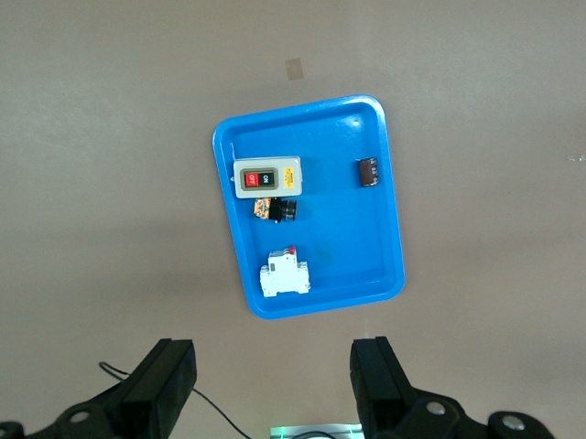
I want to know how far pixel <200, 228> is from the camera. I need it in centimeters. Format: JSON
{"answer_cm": 59.6}
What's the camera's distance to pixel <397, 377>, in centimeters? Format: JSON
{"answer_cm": 14.3}
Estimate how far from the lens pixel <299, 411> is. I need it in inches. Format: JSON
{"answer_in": 26.4}
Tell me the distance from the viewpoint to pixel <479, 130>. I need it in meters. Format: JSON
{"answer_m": 0.564}
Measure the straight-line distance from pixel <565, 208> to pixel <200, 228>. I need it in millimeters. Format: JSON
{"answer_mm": 615}
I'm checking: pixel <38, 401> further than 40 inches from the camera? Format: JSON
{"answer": false}
